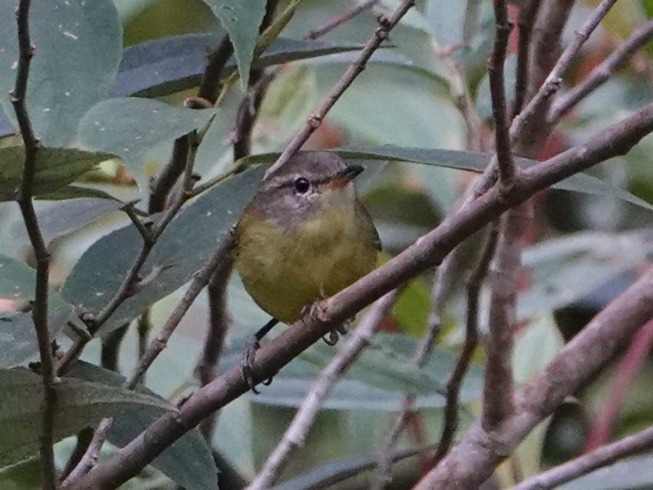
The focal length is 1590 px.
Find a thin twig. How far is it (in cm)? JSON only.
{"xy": [467, 343], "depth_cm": 53.6}
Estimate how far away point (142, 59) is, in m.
0.51
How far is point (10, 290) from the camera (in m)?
0.44
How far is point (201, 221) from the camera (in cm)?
44.5
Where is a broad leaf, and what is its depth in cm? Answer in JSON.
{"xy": [163, 257], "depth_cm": 44.8}
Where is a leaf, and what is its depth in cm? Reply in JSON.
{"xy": [190, 62], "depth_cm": 51.4}
